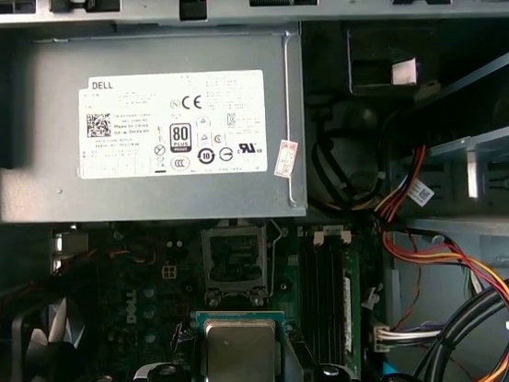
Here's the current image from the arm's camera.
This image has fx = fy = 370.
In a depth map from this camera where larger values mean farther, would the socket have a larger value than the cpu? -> yes
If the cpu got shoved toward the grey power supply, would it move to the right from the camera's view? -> no
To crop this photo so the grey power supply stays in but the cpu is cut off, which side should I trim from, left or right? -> right
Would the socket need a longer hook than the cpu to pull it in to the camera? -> yes
